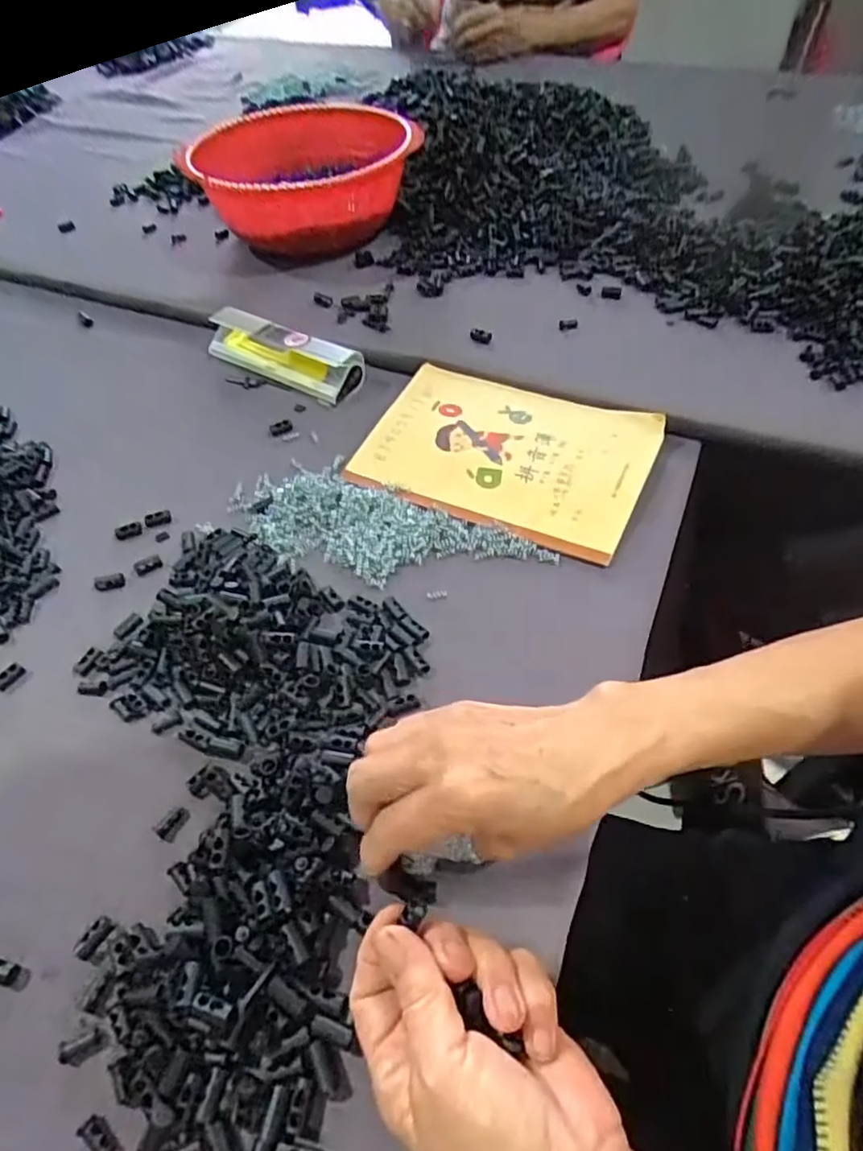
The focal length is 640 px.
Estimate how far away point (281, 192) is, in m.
0.619
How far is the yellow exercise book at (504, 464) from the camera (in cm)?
48.1
